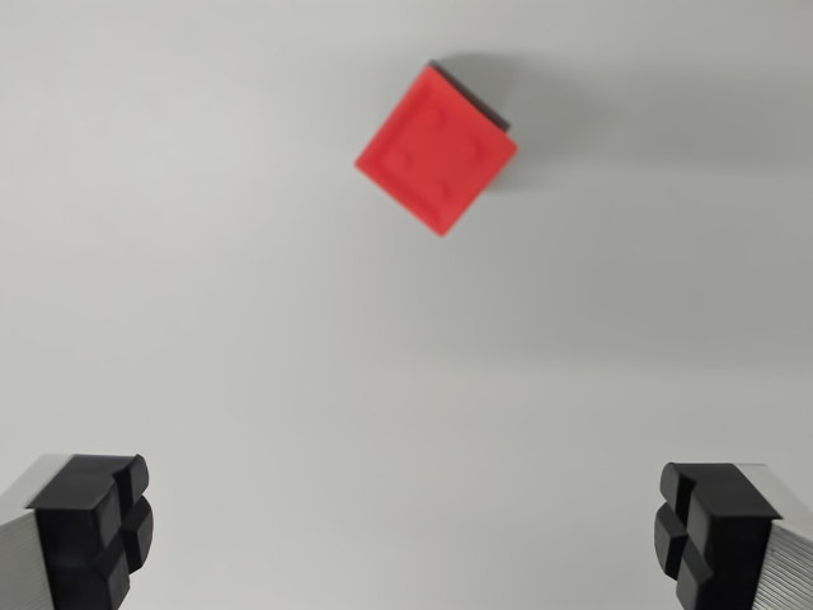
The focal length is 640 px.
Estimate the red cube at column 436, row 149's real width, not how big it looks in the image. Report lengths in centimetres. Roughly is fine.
5 cm
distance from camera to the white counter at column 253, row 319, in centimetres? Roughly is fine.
43 cm
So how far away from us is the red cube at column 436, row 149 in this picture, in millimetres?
294 mm
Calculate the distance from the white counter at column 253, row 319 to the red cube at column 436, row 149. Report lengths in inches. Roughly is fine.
8 in
